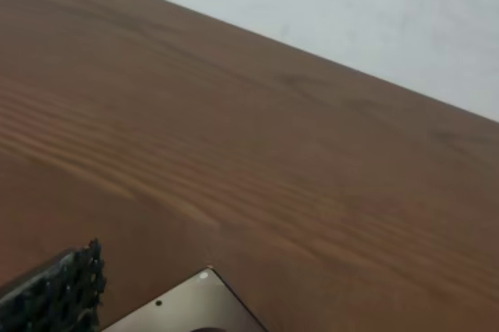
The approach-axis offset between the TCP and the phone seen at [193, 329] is 9.4 cm.
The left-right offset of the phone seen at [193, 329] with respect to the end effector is 6.6 cm left.
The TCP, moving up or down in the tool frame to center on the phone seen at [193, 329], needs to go 13.5 cm down.
